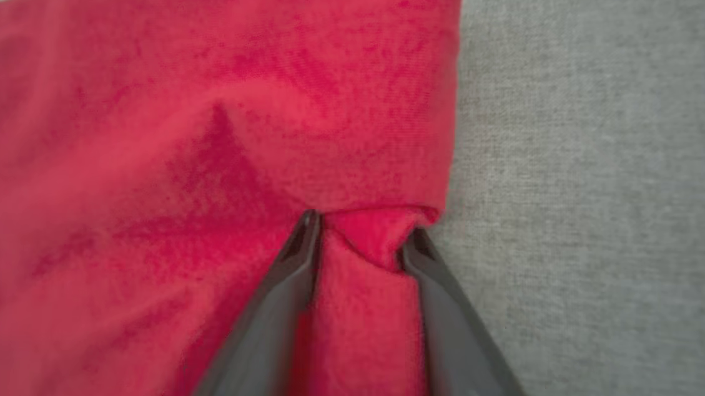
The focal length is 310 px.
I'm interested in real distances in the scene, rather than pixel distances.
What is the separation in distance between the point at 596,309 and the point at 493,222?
0.03 meters

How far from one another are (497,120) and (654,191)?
0.04 m

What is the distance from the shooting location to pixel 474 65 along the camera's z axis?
0.342ft

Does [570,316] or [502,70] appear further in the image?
[502,70]

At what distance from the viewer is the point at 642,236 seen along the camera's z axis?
0.08 m

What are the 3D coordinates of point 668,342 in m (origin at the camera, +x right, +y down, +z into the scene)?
(0.074, 0.034, 0.071)

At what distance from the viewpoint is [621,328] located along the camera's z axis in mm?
74

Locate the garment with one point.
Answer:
(195,125)

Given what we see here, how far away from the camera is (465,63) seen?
10.5 centimetres

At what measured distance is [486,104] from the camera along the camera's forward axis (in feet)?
0.33

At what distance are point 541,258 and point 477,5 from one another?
3.57 inches

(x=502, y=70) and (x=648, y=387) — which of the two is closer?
(x=648, y=387)

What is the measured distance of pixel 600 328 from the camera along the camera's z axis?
0.247 ft

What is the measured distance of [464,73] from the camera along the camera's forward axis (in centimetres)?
10.4

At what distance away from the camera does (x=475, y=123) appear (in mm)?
98

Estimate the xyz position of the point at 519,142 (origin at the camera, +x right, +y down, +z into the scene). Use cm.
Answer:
(5.0, -1.7, 9.3)

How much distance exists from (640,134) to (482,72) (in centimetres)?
4.7
